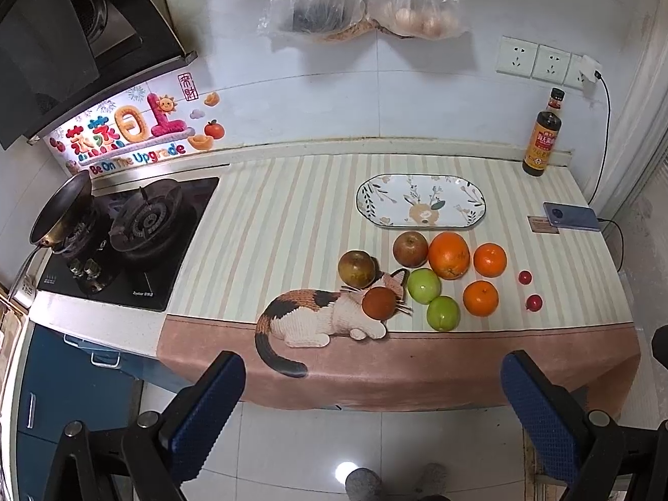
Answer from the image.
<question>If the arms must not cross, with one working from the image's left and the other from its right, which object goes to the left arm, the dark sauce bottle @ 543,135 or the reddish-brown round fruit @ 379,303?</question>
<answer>The reddish-brown round fruit</answer>
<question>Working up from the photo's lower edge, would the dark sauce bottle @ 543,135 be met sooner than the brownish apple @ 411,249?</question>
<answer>No</answer>
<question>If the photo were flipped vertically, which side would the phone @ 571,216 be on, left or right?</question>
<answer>Right</answer>
